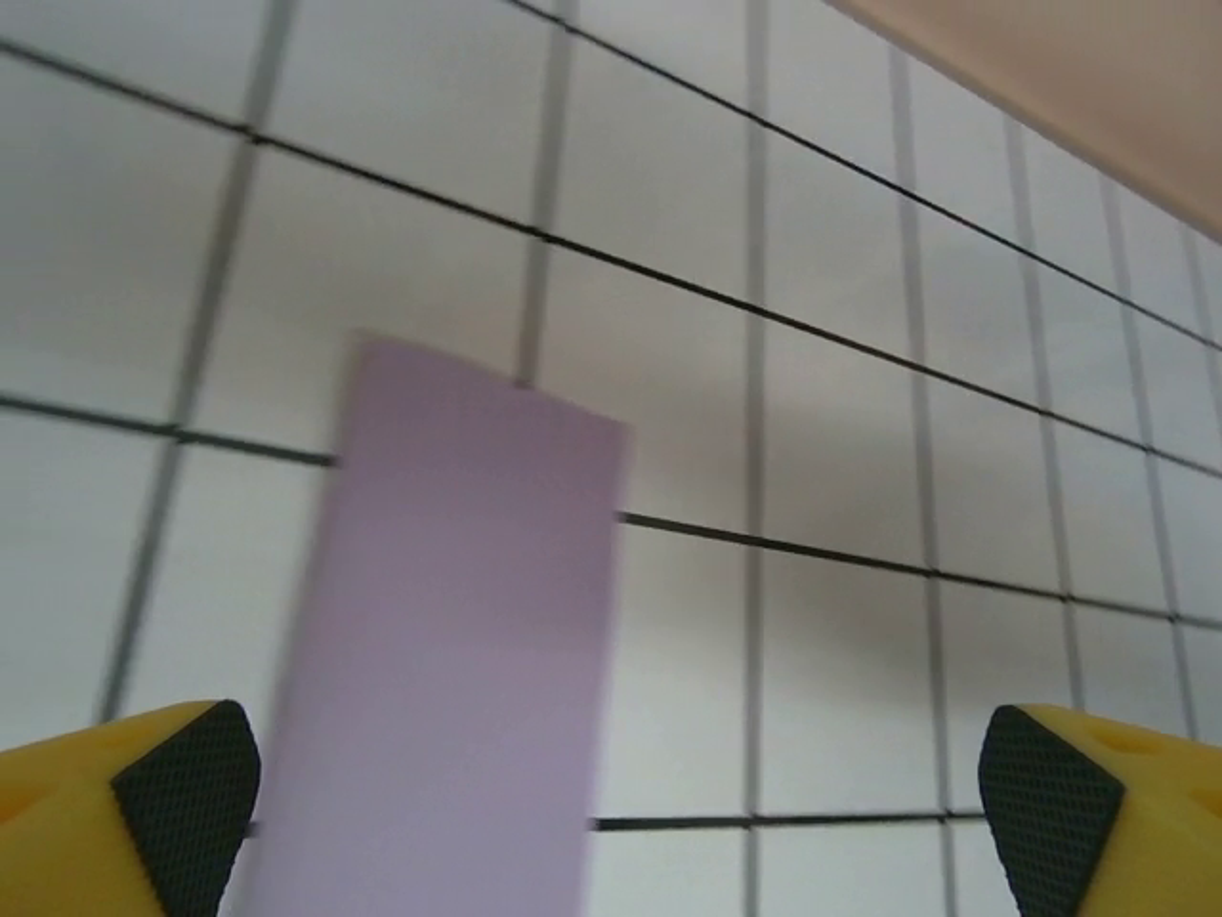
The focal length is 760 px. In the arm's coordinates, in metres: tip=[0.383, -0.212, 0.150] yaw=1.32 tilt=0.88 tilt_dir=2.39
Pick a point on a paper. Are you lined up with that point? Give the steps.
Paper: pixel (449, 650)
Spot straight below the gripper: (362, 708)
Gap right in the picture ≈ 0.025 m
Gap up in the picture ≈ 0.017 m
Picture right, in the arm's axes = (cos(yaw), sin(yaw)) = (cos(1.32), sin(1.32)) = (0.248, 0.969)
Picture up, in the arm's axes = (-sin(yaw), cos(yaw)) = (-0.969, 0.248)
Move = gap right * picture right + gap up * picture up = 0.025 * (0.248, 0.969) + 0.017 * (-0.969, 0.248) = (-0.010, 0.028) m
Target = tip + move = (0.383, -0.212) + (-0.010, 0.028) = (0.373, -0.184) m
Distance to move = sqrt((-0.010)^2 + 0.028^2) = 0.030 m
Lined up (within 0.02 m)? 0.030 >= 0.02, so no
